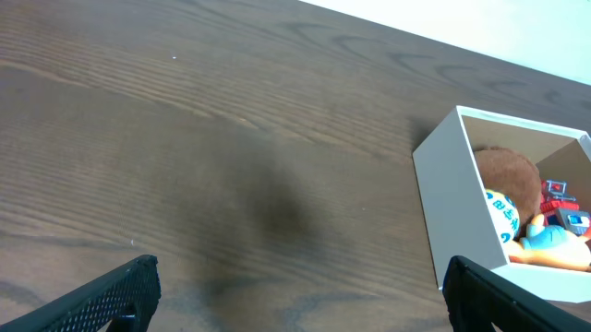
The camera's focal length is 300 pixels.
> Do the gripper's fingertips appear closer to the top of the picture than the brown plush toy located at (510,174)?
No
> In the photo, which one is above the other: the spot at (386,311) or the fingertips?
The fingertips
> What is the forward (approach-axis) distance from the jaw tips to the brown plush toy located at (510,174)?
22.2 centimeters
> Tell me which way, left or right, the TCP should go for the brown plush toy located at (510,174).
Right
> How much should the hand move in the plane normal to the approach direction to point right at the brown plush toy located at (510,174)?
23.4 centimeters to the right, 8.1 centimeters down
